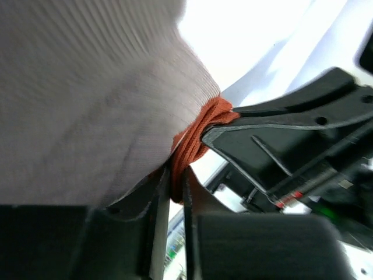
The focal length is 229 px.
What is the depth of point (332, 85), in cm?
16.7
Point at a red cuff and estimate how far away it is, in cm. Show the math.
Location: (192, 146)
Edges: (171, 178), (225, 100)
Span in the image = sqrt((225 - 171)**2 + (178 - 100)**2) = 95 px
True span ~ 6.0 cm
Distance from the camera = focal length * true span / span in the image = 229 * 6.0 / 95 = 14.5 cm
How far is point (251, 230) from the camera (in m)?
0.032
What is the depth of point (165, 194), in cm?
13.1
